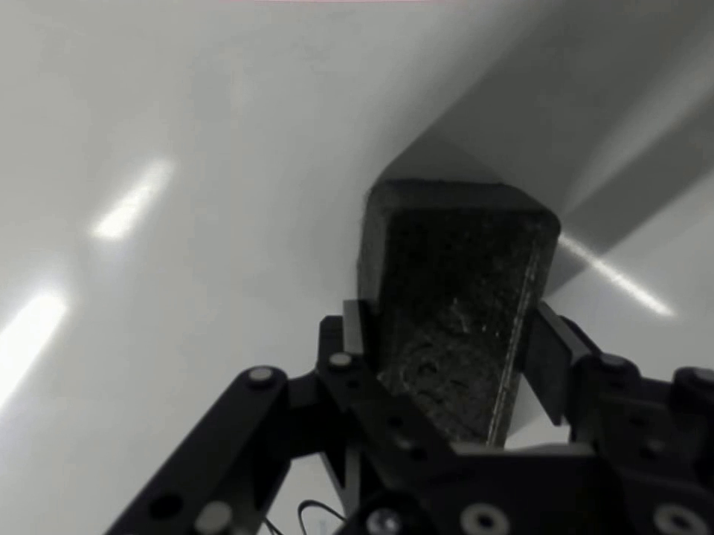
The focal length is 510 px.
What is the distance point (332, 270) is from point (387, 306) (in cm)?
4.8

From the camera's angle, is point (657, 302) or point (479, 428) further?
point (657, 302)

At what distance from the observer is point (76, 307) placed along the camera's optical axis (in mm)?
186

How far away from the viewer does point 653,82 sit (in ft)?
0.55

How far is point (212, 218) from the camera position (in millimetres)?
178

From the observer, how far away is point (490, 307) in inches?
5.86

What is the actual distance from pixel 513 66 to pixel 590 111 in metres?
0.03

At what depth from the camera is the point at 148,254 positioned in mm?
181

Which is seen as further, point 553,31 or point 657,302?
point 657,302

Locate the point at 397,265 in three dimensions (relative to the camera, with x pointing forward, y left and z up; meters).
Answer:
(0.141, -0.011, 0.001)

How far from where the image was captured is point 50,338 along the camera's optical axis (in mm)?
190

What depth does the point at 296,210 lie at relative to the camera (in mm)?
179

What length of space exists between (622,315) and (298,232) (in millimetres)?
128

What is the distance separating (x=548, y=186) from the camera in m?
0.18

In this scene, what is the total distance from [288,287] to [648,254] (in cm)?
13.3

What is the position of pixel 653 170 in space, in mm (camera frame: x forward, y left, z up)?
(179, -102, 34)

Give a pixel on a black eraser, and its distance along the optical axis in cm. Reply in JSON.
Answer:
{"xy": [460, 261], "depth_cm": 14.2}
